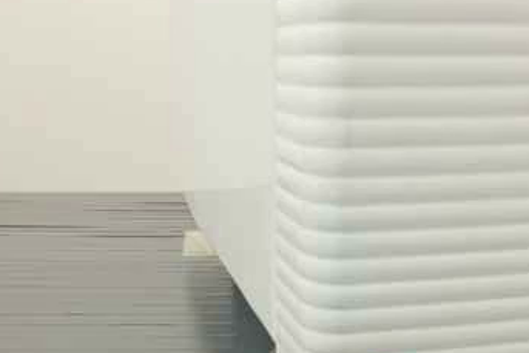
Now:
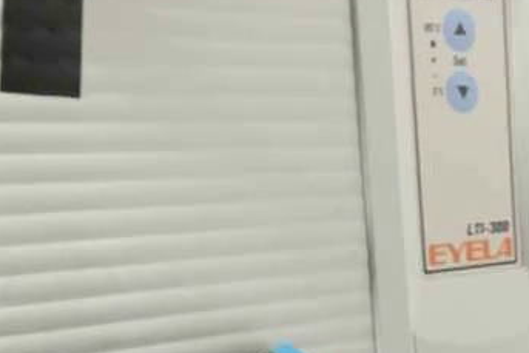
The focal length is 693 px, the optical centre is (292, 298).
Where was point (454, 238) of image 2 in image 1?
out of view
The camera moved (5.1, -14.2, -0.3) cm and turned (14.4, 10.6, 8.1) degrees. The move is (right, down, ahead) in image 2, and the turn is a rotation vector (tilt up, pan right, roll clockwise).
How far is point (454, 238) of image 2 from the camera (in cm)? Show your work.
Same point in image 1: out of view, so can't triangulate
Depth ≈ 14.2 cm
